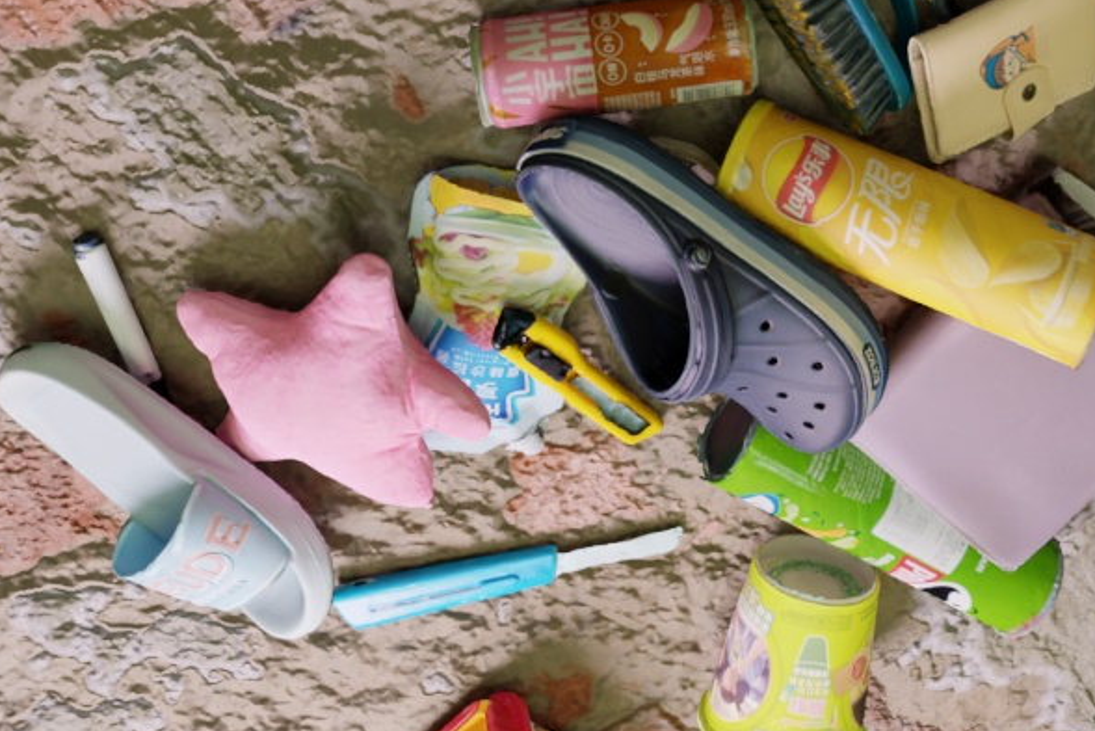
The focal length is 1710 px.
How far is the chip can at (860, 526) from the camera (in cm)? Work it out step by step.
Edge pixels: (702, 431), (1055, 596)
Real size parallel to the image plane ≈ 23.9 cm
Apparent size = √((1055 - 702)² + (596 - 431)²) = 390 px
Depth = focal length × real size / apparent size = 1710 × 23.9 / 390 = 104.8 cm
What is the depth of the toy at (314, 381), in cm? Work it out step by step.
Edge pixels: (217, 432), (490, 430)
Real size parallel to the image plane ≈ 15.5 cm
Apparent size = √((490 - 217)² + (432 - 430)²) = 273 px
Depth = focal length × real size / apparent size = 1710 × 15.5 / 273 = 97.1 cm
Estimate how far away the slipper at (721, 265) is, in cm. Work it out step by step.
Edge pixels: (517, 162), (871, 413)
Real size parallel to the image plane ≈ 23.1 cm
Apparent size = √((871 - 517)² + (413 - 162)²) = 434 px
Depth = focal length × real size / apparent size = 1710 × 23.1 / 434 = 91.0 cm
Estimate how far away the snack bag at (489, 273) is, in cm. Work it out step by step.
Edge pixels: (477, 163), (477, 455)
Real size parallel to the image plane ≈ 16.8 cm
Apparent size = 455 - 163 = 292 px
Depth = focal length × real size / apparent size = 1710 × 16.8 / 292 = 98.4 cm
